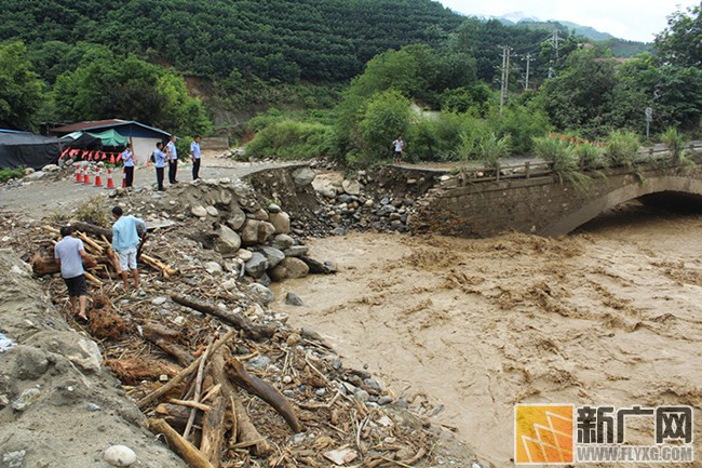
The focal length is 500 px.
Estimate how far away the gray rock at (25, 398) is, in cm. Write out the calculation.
Edges: (13, 409), (37, 388)
Physical size: about 23.3 cm
Apparent size = sqrt((37 - 13)^2 + (409 - 388)^2) = 32 px
Distance = focal length * physical size / apparent size = 500 * 23.3 / 32 = 364.1 cm
